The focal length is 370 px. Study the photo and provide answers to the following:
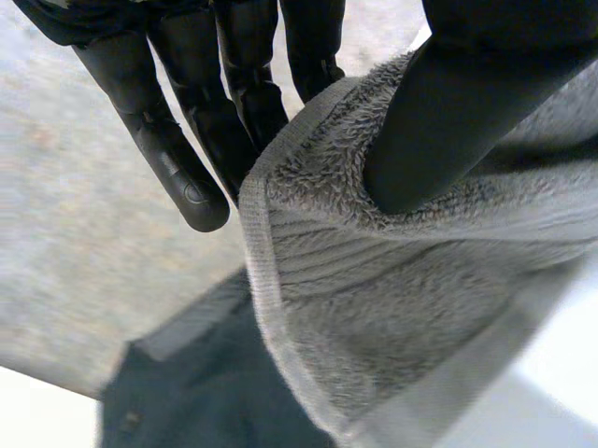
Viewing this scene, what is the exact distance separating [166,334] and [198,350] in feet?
0.584

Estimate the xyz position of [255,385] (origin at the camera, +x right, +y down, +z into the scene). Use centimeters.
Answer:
(-3.5, 12.4, 28.6)

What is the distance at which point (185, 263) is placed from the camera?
641 millimetres

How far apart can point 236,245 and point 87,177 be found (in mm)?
264

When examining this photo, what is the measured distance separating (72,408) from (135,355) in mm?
238

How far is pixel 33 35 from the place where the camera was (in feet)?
1.646

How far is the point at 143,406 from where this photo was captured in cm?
31.6

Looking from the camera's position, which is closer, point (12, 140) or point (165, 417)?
point (165, 417)

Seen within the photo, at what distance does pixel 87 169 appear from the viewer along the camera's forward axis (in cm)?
55.8

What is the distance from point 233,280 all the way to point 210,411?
27.1 centimetres

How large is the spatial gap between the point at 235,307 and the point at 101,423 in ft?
0.725

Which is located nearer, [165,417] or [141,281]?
[165,417]

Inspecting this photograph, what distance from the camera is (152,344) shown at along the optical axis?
487mm

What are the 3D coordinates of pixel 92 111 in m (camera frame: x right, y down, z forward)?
(-0.313, -0.174, 0.547)

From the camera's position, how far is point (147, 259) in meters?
0.615

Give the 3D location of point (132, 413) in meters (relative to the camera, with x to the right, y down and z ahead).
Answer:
(-0.147, 0.164, 0.319)

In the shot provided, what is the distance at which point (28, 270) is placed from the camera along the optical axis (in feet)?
1.802

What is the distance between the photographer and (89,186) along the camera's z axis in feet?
1.847

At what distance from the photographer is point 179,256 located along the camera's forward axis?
25.01 inches

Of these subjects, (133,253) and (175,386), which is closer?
(175,386)

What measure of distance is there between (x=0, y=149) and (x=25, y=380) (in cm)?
35.0
